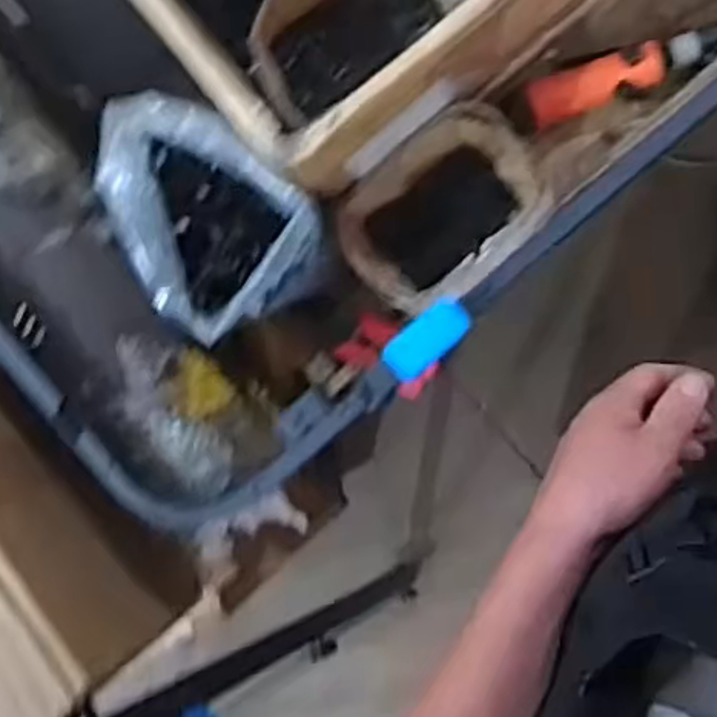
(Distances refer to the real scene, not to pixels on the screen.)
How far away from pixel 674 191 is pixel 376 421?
1.843ft

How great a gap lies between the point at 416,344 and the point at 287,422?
114 millimetres

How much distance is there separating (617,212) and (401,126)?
0.728 meters

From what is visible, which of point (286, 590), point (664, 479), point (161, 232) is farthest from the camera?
point (286, 590)

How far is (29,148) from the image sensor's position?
0.741 meters

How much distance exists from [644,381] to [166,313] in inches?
13.87

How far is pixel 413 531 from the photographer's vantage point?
1510mm

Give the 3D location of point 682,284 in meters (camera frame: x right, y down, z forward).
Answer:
(0.481, -0.109, 1.408)

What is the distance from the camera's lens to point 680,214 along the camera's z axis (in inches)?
54.38

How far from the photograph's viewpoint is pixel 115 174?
733 millimetres

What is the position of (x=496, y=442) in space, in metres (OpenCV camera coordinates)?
(0.217, 0.132, 1.507)

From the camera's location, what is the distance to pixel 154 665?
0.877 metres

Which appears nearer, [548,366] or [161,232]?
[161,232]

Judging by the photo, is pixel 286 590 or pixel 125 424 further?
pixel 286 590

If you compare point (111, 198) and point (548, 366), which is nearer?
point (111, 198)

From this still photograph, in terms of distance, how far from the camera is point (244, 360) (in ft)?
2.905

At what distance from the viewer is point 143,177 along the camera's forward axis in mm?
746

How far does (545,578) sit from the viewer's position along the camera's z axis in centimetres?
55.4

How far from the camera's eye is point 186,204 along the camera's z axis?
0.784 metres

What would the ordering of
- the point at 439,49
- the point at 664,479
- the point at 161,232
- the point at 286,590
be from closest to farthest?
the point at 664,479 < the point at 439,49 < the point at 161,232 < the point at 286,590

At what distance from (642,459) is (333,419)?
0.681ft

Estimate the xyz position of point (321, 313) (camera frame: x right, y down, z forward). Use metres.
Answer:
(-0.035, -0.043, 0.929)

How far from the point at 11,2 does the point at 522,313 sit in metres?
0.851
